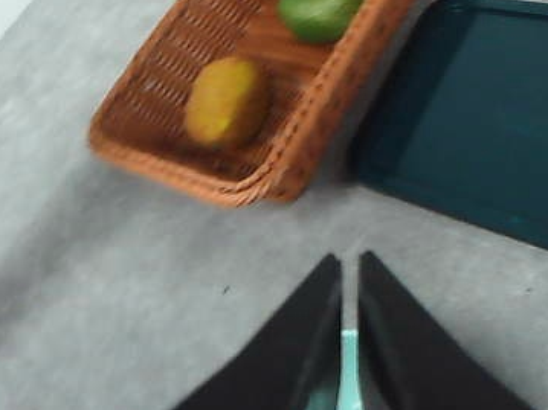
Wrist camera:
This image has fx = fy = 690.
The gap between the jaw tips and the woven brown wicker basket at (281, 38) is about 0.446 m.
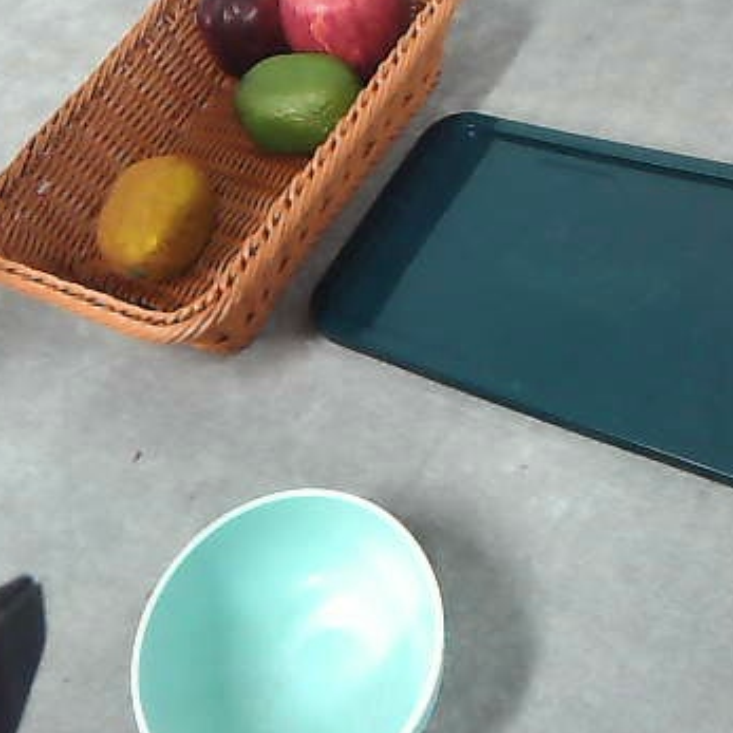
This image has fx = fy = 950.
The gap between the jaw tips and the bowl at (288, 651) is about 0.292 m.
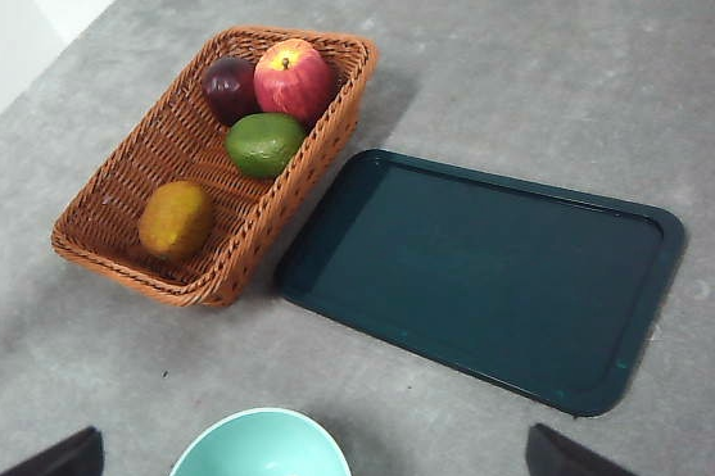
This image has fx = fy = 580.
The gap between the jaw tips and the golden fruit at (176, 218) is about 0.385 m.
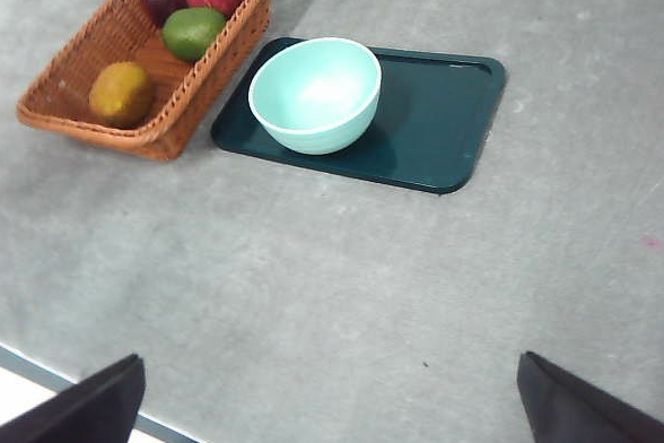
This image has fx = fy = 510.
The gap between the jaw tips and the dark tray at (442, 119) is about 0.395 m.
